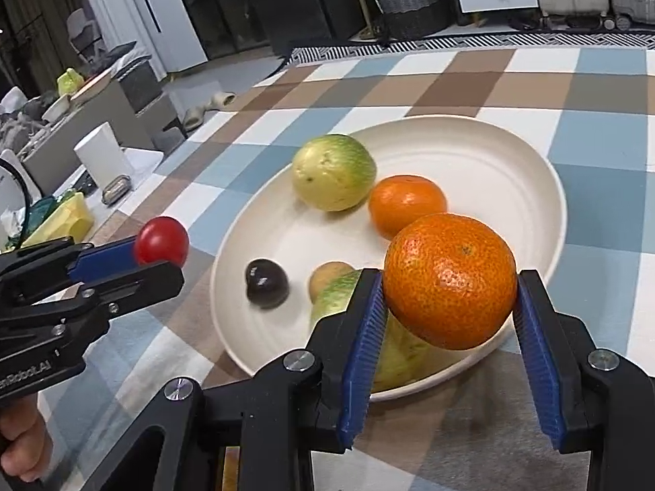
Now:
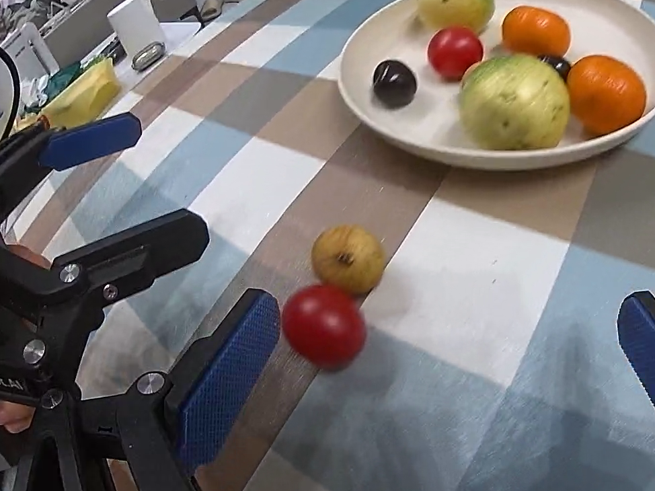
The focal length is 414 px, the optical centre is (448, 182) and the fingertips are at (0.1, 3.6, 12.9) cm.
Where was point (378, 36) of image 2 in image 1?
[264, 216]
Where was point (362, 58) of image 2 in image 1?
[243, 249]
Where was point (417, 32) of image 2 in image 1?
[301, 207]
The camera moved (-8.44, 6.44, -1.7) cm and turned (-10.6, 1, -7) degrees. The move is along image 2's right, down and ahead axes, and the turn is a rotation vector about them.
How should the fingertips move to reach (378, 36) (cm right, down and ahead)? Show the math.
Same point in image 1: (264, 216)
Lens distortion: too large to triangulate
Depth by eye ≈ 28.5 cm
Right of the camera ≈ -5.1 cm
Down from the camera ≈ -10.6 cm
From the fingertips = (right, down, depth) - fingertips = (-5.1, -10.6, 28.5) - (0.1, 3.6, 12.9) = (-5.2, -14.2, 15.6) cm
Would closing now pinch that exact spot? no
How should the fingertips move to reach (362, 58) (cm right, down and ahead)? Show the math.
Same point in image 1: (243, 249)
Lens distortion: too large to triangulate
Depth by eye ≈ 26.7 cm
Right of the camera ≈ -5.8 cm
Down from the camera ≈ -8.4 cm
From the fingertips = (right, down, depth) - fingertips = (-5.8, -8.4, 26.7) - (0.1, 3.6, 12.9) = (-5.9, -12.0, 13.8) cm
Would closing now pinch that exact spot? no
